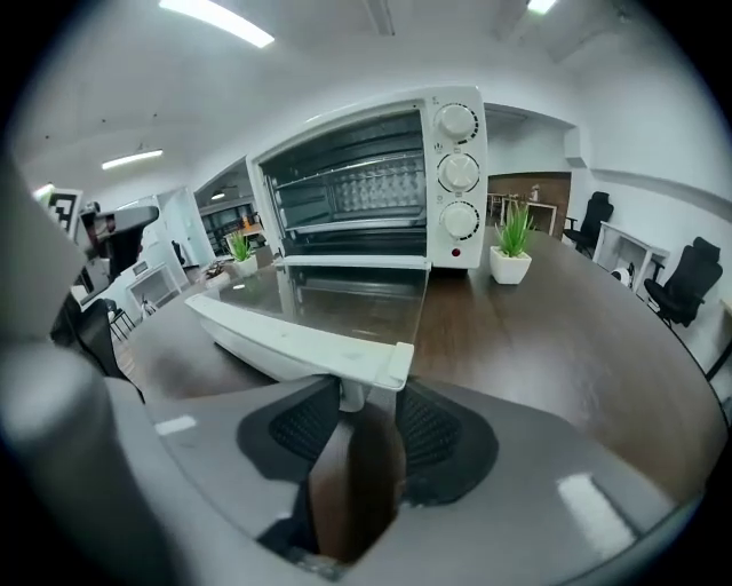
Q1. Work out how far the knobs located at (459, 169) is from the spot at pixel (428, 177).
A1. 0.044 metres

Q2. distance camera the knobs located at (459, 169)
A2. 0.176 metres

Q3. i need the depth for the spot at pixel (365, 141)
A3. 0.247 metres

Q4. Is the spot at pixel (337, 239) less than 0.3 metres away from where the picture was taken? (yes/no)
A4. no

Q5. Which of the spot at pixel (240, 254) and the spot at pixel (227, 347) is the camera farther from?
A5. the spot at pixel (240, 254)

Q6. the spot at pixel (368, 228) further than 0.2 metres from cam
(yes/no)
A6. yes

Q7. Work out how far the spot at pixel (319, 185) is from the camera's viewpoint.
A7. 0.435 metres

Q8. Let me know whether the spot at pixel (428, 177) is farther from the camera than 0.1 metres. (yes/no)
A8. yes

